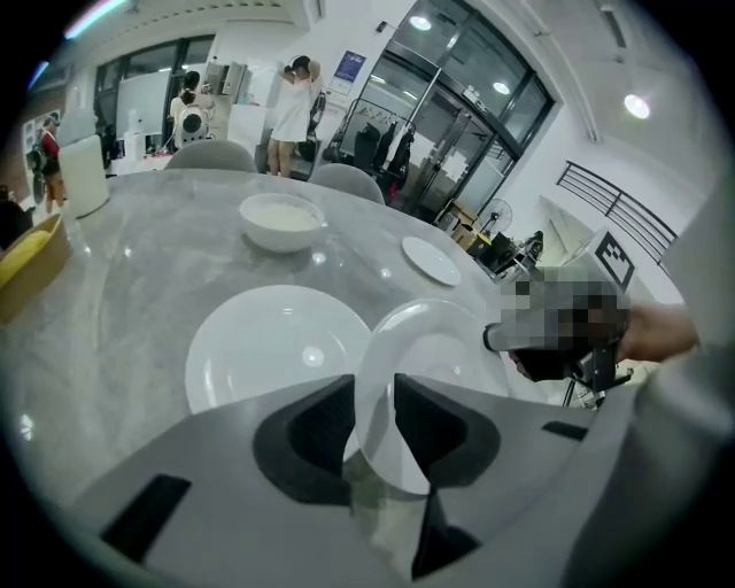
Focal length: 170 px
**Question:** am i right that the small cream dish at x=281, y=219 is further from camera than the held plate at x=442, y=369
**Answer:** yes

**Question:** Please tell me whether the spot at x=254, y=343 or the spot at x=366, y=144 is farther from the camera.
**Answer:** Farther: the spot at x=366, y=144

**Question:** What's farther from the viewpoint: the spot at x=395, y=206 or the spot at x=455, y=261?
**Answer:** The spot at x=395, y=206 lies farther out.

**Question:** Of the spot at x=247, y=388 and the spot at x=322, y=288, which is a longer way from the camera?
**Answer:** The spot at x=322, y=288, I'd say.

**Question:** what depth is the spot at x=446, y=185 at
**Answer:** Around 319 cm.

